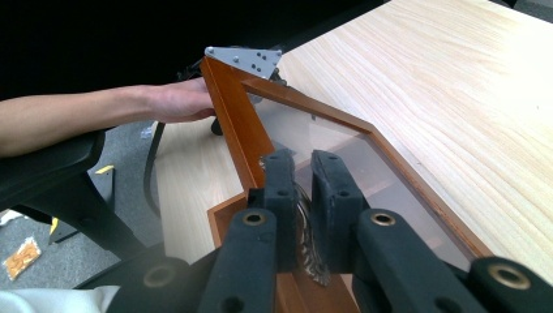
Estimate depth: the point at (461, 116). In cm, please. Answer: 34.5 centimeters.
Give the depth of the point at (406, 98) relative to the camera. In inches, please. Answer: 15.2 inches.
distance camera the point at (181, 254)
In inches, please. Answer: 13.6 inches.
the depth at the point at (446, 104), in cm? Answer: 36.0 centimeters.
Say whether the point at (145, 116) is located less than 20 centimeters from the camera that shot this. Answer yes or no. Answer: No.
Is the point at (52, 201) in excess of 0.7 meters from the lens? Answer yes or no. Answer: No.
